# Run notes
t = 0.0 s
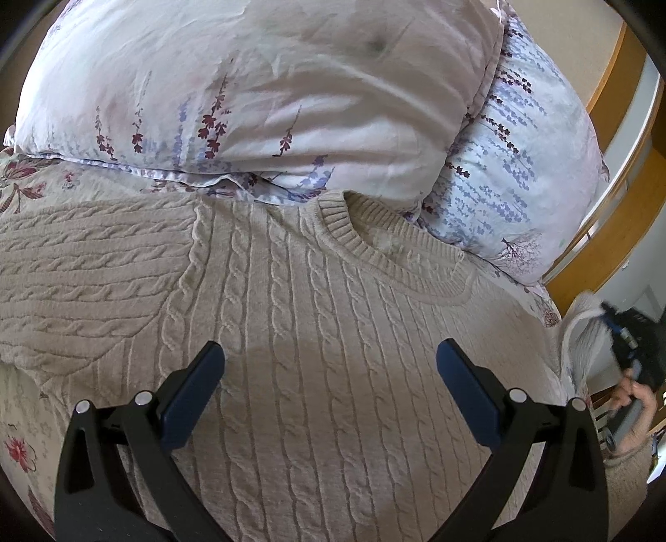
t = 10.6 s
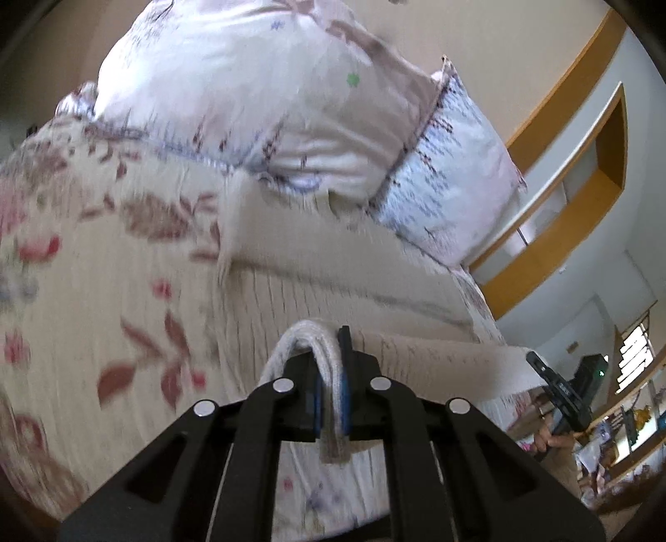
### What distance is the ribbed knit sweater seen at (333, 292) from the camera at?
0.297 meters.

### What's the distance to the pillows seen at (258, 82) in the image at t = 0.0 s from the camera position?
0.134 meters.

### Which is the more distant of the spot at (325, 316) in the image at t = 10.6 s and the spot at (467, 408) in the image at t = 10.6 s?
The spot at (325, 316) in the image at t = 10.6 s.

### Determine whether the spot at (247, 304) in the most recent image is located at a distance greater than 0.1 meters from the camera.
Yes.

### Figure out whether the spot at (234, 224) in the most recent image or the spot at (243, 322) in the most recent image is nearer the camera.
The spot at (243, 322) in the most recent image.

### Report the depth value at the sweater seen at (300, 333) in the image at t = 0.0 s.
0.146 meters.

